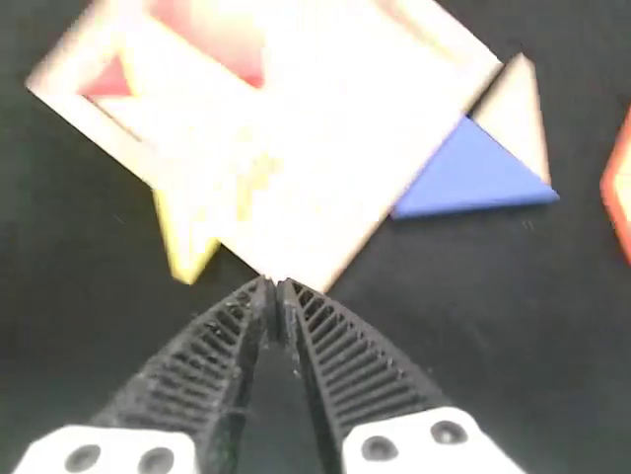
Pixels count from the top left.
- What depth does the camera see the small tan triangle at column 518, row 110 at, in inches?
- Approx. 6.8 inches.
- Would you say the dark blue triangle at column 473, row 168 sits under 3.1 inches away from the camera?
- No.
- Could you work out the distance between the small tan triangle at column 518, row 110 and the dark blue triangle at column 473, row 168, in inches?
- Approx. 1.2 inches.
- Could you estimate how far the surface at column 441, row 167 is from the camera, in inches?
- Approx. 6.7 inches.
